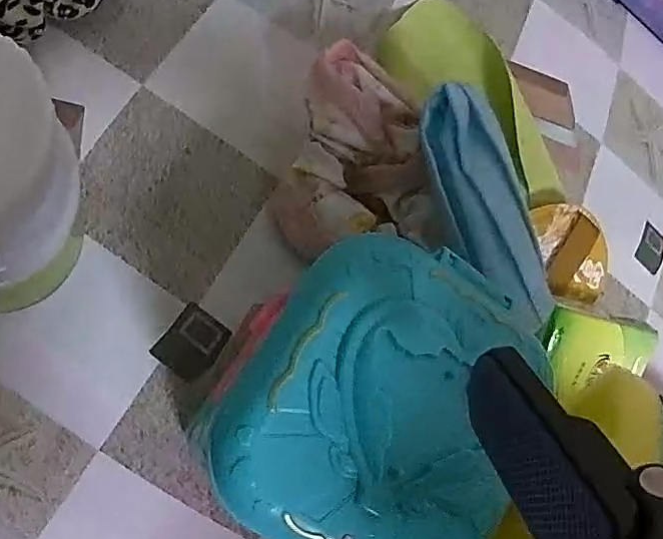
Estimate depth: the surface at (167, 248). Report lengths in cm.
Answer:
21.8 centimeters or so.
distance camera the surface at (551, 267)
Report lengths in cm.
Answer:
It's 24.8 centimeters away.
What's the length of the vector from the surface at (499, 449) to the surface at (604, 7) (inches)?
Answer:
approx 12.9 inches
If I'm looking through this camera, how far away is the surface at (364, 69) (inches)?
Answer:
That's 8.3 inches.
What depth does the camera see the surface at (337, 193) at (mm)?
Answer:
The surface at (337, 193) sits about 218 millimeters away.
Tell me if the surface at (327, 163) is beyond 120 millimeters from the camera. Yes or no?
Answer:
yes
